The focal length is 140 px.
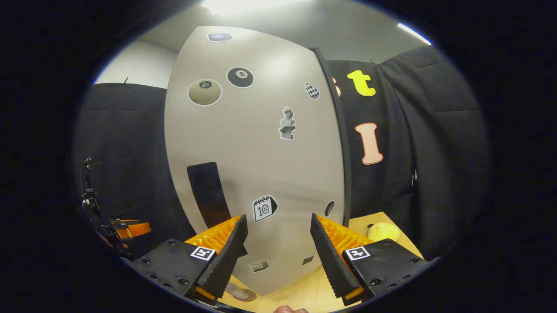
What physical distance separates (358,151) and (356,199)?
0.422ft

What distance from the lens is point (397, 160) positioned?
0.242 meters

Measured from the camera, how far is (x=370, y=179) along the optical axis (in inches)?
10.73

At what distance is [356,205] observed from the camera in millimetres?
283

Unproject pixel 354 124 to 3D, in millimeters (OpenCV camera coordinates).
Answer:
(168, -89, 273)

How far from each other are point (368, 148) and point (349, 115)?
0.093 metres

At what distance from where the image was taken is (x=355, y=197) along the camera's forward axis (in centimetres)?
28.2

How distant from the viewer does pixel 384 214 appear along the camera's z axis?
0.226 metres

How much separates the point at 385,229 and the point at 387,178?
0.163 metres

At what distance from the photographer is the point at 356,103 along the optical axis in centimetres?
26.9

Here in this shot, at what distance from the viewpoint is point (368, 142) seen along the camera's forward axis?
26.9 centimetres

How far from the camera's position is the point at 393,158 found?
0.818ft

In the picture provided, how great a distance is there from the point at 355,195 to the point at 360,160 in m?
0.094

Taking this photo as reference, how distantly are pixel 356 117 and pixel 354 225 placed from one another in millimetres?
270

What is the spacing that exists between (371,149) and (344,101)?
0.142m

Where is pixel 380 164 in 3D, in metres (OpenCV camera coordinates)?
(0.235, 0.013, 0.265)

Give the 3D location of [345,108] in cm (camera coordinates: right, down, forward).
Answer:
(15.1, -13.5, 27.4)

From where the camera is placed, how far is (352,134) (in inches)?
10.82
